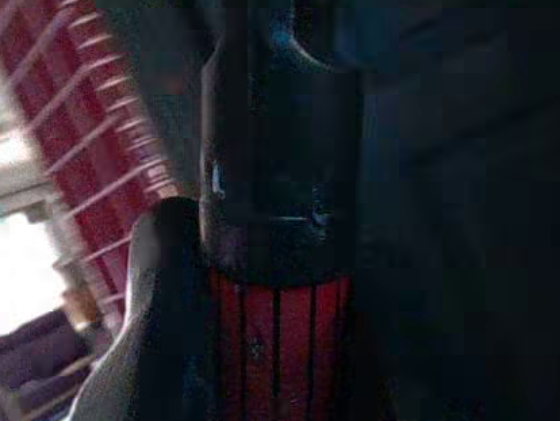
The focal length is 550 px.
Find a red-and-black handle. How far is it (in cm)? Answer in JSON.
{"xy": [282, 110], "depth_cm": 6.5}
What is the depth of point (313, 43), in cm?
6.5
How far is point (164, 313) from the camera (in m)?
0.071
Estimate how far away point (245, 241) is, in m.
0.071
